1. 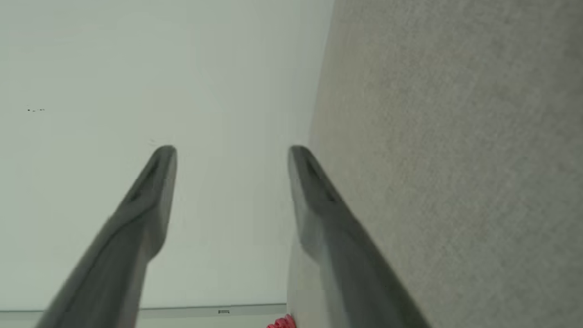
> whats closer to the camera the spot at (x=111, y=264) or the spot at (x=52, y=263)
the spot at (x=111, y=264)
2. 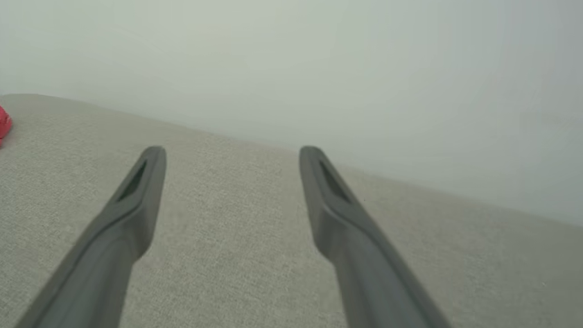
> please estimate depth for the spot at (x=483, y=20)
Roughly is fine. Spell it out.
forty-eight centimetres
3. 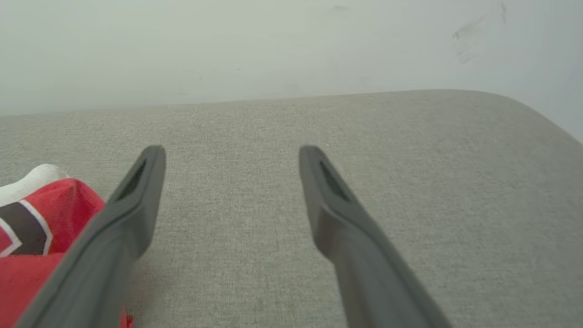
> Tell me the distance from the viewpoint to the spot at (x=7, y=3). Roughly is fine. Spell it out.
forty-four centimetres
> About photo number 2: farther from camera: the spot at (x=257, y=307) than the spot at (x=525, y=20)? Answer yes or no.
no
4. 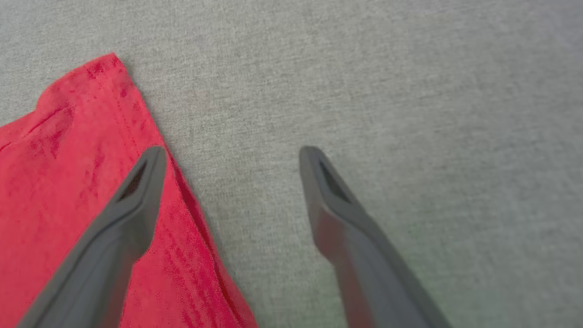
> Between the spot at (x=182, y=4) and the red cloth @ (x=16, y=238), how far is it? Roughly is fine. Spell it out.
fifteen centimetres
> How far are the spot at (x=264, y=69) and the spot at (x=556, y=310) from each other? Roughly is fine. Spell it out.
fourteen centimetres
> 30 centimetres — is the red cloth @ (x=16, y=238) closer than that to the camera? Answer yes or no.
yes
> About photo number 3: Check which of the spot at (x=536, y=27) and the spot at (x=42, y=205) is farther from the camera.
the spot at (x=536, y=27)
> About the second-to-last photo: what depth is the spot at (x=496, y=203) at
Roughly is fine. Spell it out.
thirty centimetres
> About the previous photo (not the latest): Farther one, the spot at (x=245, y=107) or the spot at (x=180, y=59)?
the spot at (x=180, y=59)
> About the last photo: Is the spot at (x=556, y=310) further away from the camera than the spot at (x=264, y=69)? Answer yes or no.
no
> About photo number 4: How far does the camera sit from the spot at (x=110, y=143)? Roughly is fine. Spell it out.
fifteen centimetres
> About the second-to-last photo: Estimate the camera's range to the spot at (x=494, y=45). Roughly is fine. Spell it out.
fifty-nine centimetres
